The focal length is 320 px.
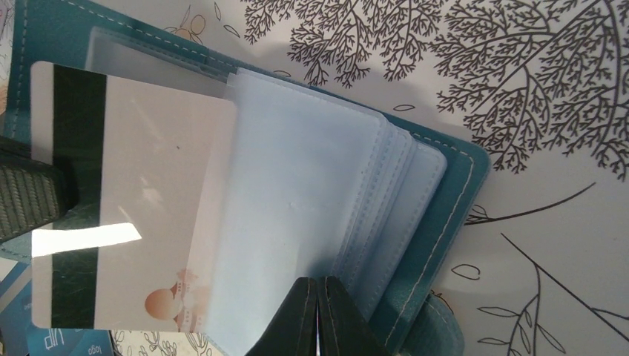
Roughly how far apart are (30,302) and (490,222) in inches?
10.46

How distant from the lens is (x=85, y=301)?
0.10 metres

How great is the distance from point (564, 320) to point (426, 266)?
3.4 centimetres

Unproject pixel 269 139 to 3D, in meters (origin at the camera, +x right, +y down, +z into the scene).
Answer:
(-0.014, -0.012, 0.095)

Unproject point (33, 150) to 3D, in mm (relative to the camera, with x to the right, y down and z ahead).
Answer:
(-79, -9, 88)

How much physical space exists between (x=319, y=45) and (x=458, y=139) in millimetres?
54

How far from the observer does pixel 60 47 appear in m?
0.10

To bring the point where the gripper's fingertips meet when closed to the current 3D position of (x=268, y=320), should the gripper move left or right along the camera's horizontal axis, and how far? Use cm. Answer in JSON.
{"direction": "left", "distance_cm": 1.7}

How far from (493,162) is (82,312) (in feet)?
0.44

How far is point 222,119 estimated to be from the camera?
98 mm

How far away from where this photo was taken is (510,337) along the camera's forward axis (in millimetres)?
81

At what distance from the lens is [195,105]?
3.78 inches

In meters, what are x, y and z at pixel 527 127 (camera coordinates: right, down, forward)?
(0.053, -0.013, 0.079)

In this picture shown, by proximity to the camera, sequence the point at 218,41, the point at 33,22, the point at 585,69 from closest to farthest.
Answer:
1. the point at 585,69
2. the point at 33,22
3. the point at 218,41

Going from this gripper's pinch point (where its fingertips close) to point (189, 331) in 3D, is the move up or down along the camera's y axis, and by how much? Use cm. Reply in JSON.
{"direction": "down", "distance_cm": 2.1}

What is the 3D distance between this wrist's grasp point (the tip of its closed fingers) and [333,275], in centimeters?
0.8

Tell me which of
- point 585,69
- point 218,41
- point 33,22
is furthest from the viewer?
point 218,41

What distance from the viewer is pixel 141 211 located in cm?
10.0

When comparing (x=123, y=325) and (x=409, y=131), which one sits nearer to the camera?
(x=409, y=131)

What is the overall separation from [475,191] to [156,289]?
0.10 metres

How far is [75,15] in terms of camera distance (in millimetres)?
94

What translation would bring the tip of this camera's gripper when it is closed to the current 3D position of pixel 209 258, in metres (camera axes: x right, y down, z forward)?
(-0.038, -0.007, 0.013)

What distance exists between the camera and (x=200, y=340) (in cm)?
13.4

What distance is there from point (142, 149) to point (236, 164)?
0.03m

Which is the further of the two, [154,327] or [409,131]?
[154,327]

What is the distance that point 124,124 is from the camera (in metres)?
0.09
